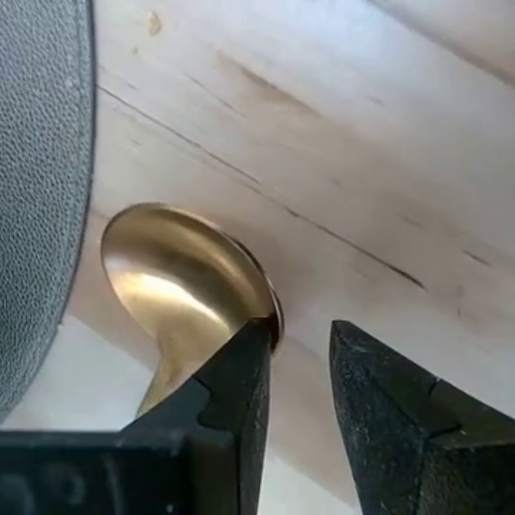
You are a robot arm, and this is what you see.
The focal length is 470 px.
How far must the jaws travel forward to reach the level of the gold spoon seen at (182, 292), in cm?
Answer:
1.8 cm
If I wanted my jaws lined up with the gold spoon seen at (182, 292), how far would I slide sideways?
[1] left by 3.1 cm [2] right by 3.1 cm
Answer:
1
